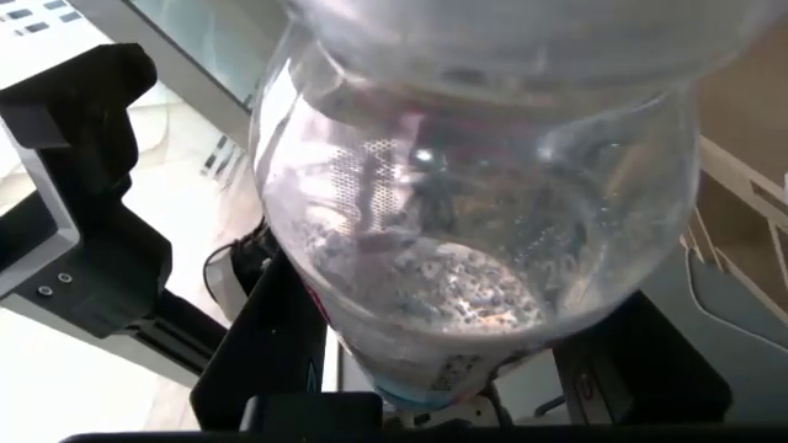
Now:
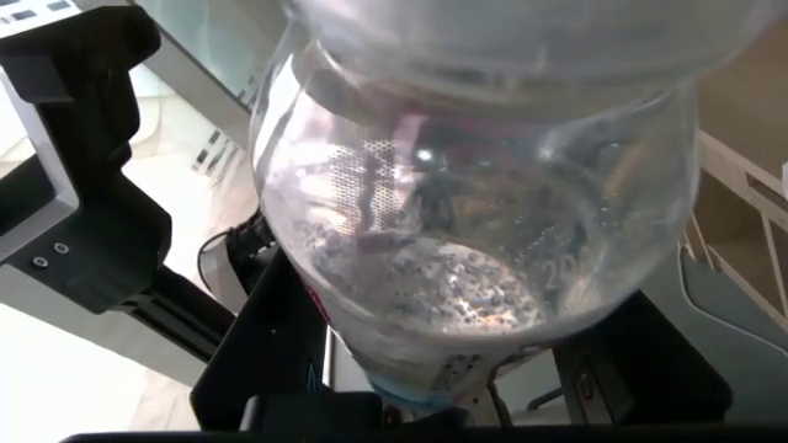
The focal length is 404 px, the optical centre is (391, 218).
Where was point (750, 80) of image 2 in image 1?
[755, 85]
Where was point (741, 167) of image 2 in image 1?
[746, 175]
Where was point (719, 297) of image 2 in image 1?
[728, 300]
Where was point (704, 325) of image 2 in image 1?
[713, 329]
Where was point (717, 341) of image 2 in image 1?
[725, 345]
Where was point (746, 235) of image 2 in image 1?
[755, 238]
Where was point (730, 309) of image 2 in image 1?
[739, 312]
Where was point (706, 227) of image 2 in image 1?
[713, 230]
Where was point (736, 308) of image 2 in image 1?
[745, 311]
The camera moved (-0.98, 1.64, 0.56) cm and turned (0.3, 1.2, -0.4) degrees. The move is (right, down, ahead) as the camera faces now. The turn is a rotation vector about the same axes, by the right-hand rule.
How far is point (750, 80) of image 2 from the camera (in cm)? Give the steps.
Match in image 1: (755, 85)
Lens distortion: small
With the camera's turn undone = (755, 85) rotated by (-0.3, -1.2, 0.4) degrees = (740, 92)
Shift in y = 92 − 80 = 12 px
Pixels from centre = 92 − 218 = -126 px
Depth = (focal length × move down − pixels from centre × move ahead) / shift = (404 × 1.64 − (-126) × 0.56) / 12 = (662.56 − (-70.56)) / 12 = 733.12 / 12 = 61.1 cm
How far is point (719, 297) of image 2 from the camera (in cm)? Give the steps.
Match in image 1: (728, 300)
Lens distortion: small
With the camera's turn undone = (728, 300) rotated by (-0.3, -1.2, 0.4) degrees = (714, 303)
Shift in y = 303 − 297 = 6 px, too small to triangulate
Depth ≈ 105.3 cm
